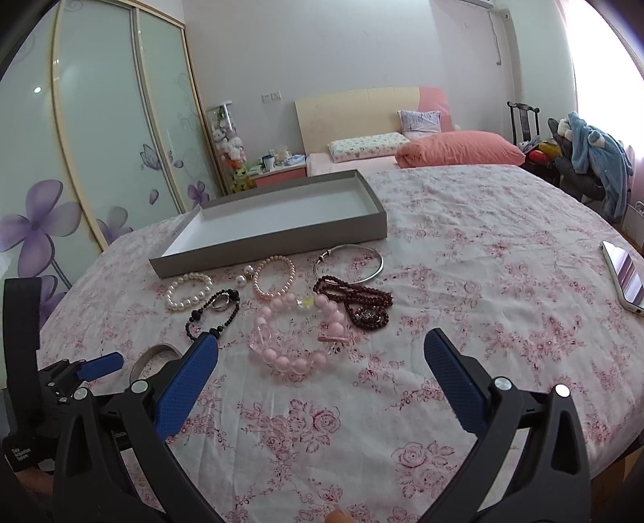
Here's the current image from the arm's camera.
Do you have the grey tray in sight? Return a boolean.
True

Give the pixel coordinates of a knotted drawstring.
I don't see a knotted drawstring.

Where in the image do you see a silver cuff, and how far from the camera (in mm)?
(151, 353), 195 mm

I want to know how far the spot at pixel (205, 218) is from the spot at pixel (121, 357). No need to be exact.
I get 342 mm.

Measured from the camera, is the spot at pixel (325, 341) farther than the spot at pixel (186, 407)? Return a boolean.
True

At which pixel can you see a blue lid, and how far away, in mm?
I can't find the blue lid in this picture.

Find a headboard. Give the pixel, then the depth in mm.
(359, 115), 1964 mm

